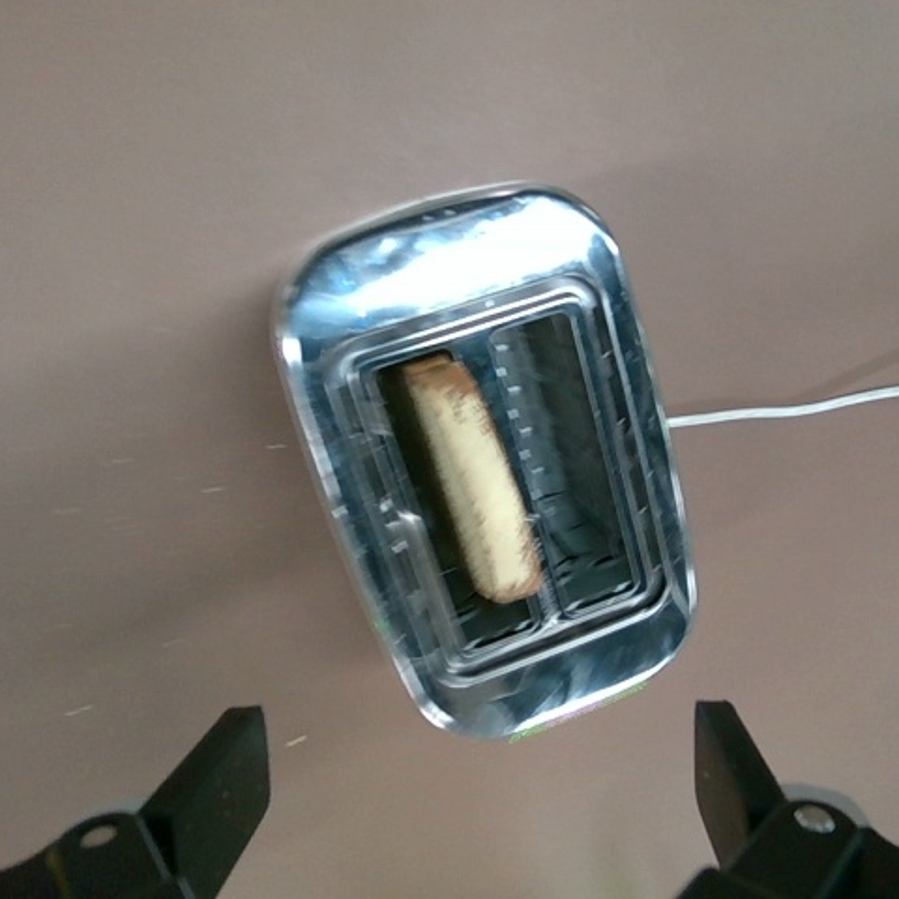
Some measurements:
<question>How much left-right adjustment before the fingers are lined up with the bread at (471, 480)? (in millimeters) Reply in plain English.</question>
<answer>The sideways correction needed to align the end effector with the bread at (471, 480) is 13 mm left.</answer>
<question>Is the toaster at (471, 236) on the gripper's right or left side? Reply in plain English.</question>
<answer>In the photo, the toaster at (471, 236) is found to the left of the gripper.</answer>
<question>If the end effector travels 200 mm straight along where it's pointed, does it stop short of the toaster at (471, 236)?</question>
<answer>no</answer>
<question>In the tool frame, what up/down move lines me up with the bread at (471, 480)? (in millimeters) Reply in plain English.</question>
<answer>The up/down offset of the bread at (471, 480) from the tool axis, in the end effector's frame, is 31 mm up.</answer>
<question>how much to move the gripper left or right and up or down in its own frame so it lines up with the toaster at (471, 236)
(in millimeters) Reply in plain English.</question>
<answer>To line the gripper up with the toaster at (471, 236) in its own frame, it should move 12 mm left and 131 mm up.</answer>
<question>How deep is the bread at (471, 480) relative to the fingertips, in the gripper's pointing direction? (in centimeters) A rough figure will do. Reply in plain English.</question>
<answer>Depth-wise, along the approach, the bread at (471, 480) lies in front of the fingers by 15 cm.</answer>
